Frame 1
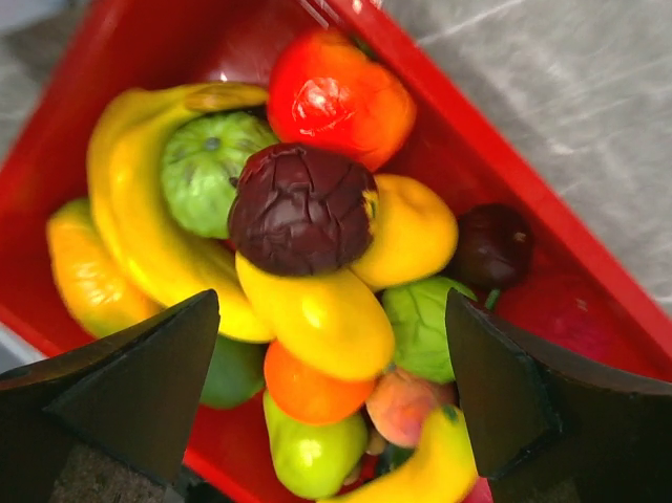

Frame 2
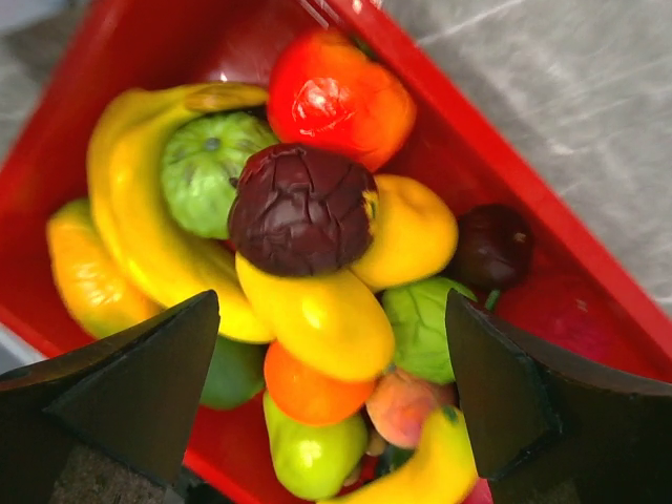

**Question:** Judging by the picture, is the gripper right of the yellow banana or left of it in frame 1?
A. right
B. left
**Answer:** A. right

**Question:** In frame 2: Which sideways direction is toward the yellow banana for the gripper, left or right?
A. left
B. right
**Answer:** A. left

